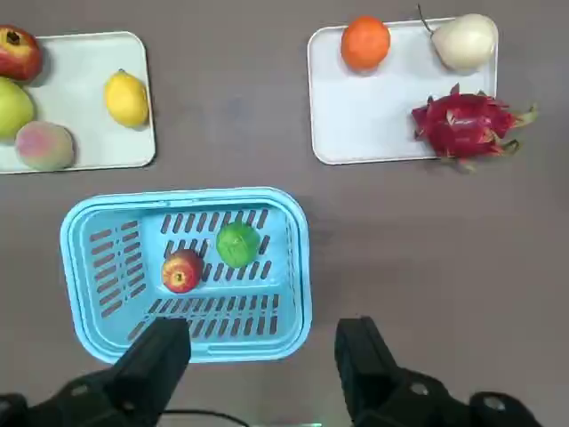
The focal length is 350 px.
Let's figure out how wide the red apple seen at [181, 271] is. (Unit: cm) The red apple seen at [181, 271]: about 6.4 centimeters.
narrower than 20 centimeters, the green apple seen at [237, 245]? yep
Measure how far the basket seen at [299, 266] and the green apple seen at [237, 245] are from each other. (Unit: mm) Looks like 146 millimeters.
